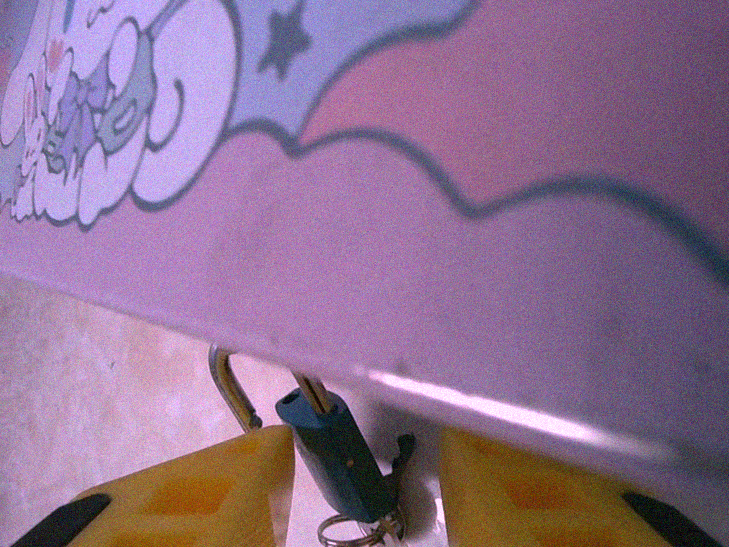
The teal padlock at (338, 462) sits 8.8 cm from the camera.
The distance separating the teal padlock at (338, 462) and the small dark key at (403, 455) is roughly 2.3 cm.
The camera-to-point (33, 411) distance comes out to 29.9 cm.
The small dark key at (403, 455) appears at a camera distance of 10.4 cm.
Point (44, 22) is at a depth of 8.2 cm.
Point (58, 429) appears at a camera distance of 26.4 cm.
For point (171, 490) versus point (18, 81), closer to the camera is point (171, 490).
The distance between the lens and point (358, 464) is 9.0 cm.
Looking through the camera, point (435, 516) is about 10.0 cm away.
